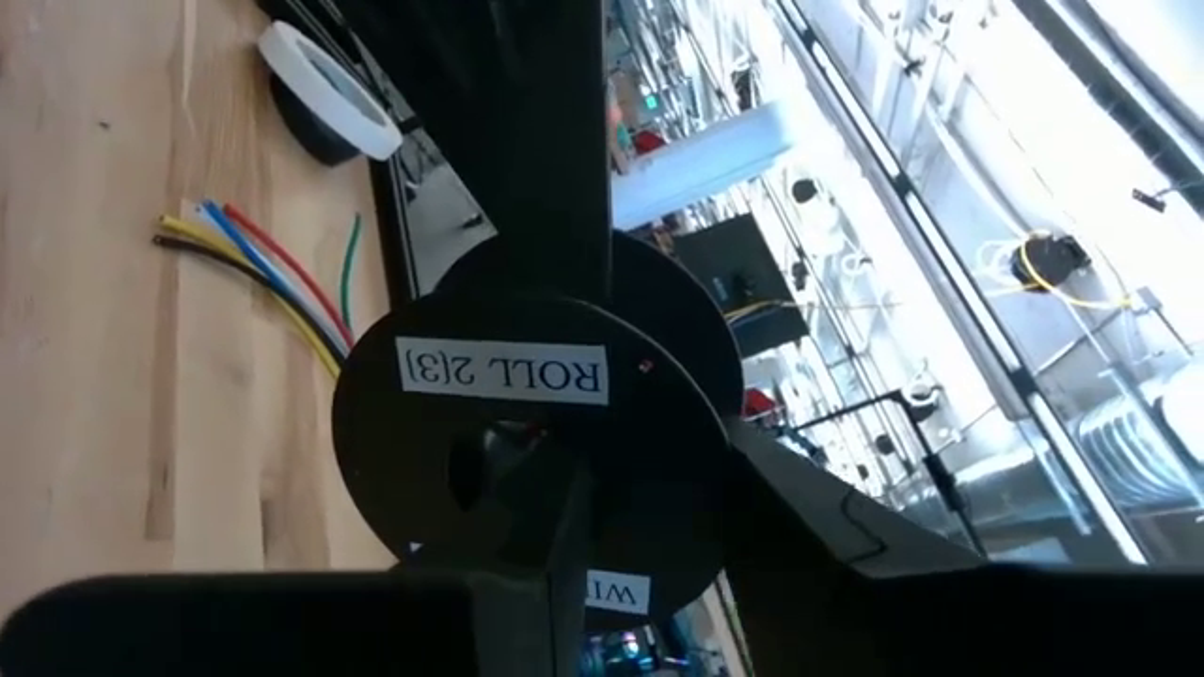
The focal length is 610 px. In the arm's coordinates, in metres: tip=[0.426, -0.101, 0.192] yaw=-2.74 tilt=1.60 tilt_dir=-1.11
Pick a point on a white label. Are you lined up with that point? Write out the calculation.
White label: at (505, 371)
Spot straight below the gripper: (656, 441)
Gap right in the picture ≈ -0.025 m
Gap up in the picture ≈ -0.011 m (as if seen from straight overhead; perspective puts the point's pixel above the landing spot)
Picture right, in the arm's axes = (cos(yaw), sin(yaw)) = (cos(-2.74), sin(-2.74)) = (-0.920, -0.391)
Picture up, in the arm's axes = (-sin(yaw), cos(yaw)) = (0.391, -0.920)
Move = gap right × picture right + gap up × picture up = -0.025 × (-0.920, -0.391) + (-0.011) × (0.391, -0.920) = (0.019, 0.020) m
Target = tip + move = (0.426, -0.101) + (0.019, 0.020) = (0.445, -0.081) m
Length of the move = √(0.019² + 0.020²) = 0.028 m
Lined up (within 0.02 m)? 0.028 ≥ 0.02, so no
